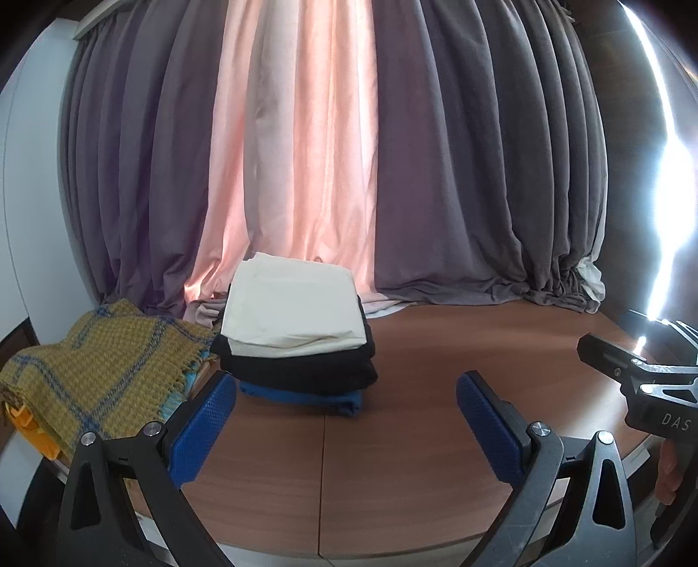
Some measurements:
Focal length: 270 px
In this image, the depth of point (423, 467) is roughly 0.325 m.
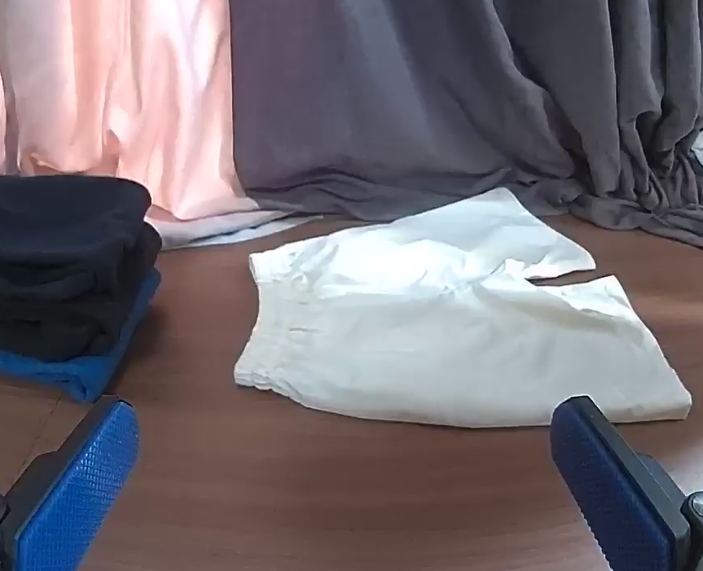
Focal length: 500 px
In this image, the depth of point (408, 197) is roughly 0.721 m.
